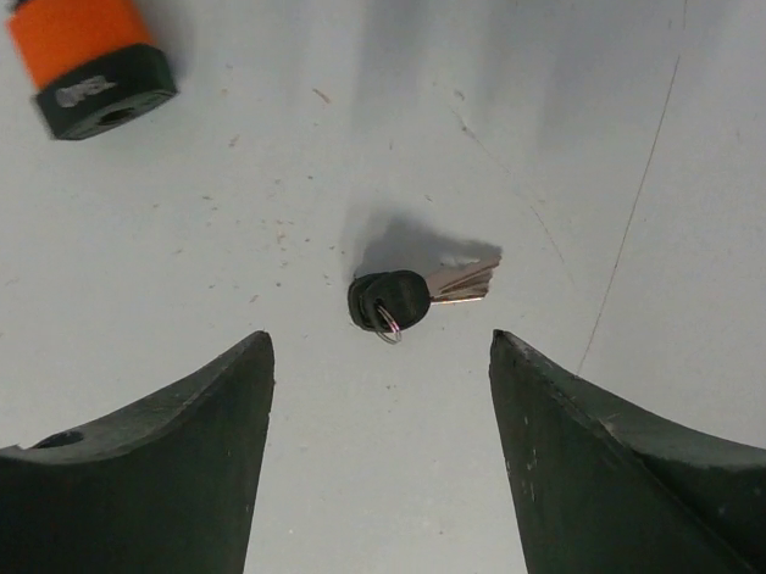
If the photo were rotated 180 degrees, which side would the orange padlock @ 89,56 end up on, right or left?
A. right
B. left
A

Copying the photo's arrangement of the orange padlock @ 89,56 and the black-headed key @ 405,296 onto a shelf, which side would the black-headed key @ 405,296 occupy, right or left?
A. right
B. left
A

